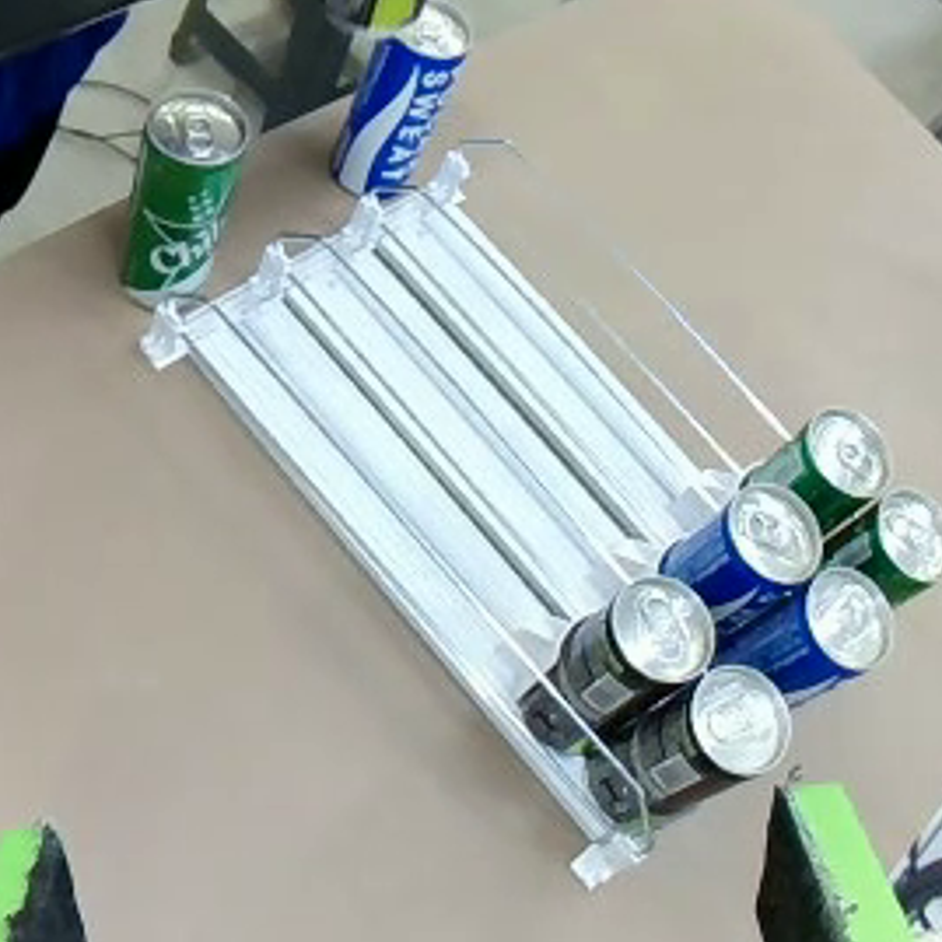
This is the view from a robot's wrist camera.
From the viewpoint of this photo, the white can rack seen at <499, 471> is 28 inches away.
